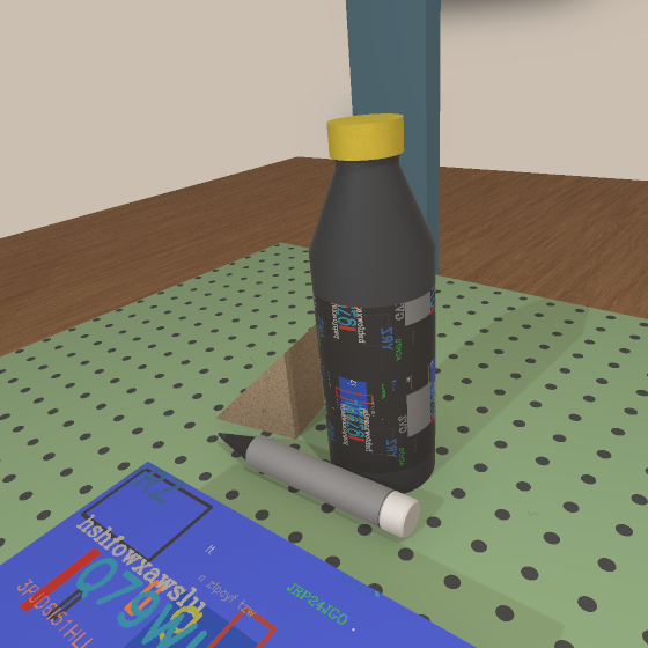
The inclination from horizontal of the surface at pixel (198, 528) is 0°.
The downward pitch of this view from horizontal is 26°.
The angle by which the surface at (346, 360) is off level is 90°.
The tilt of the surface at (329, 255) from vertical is 23°.
